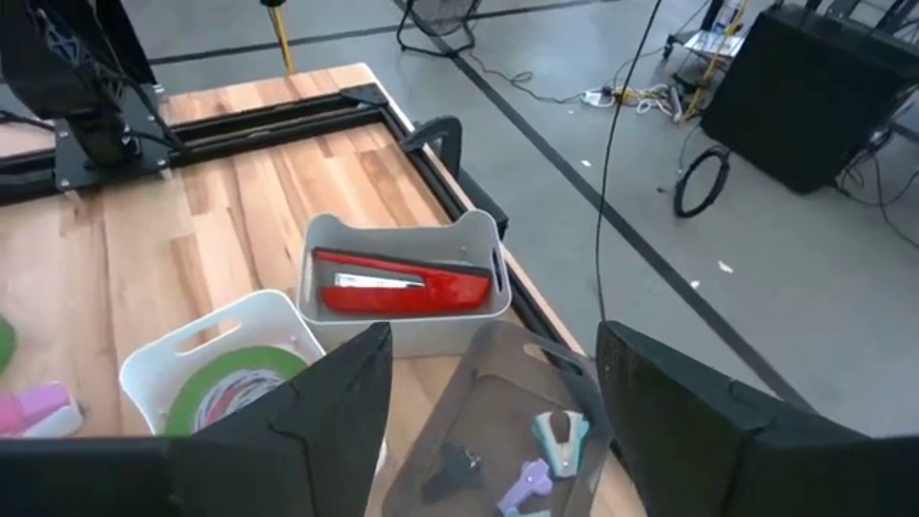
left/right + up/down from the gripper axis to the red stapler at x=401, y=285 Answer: 6.8 cm to the left, then 13.6 cm down.
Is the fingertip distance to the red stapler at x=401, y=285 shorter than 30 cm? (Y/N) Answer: N.
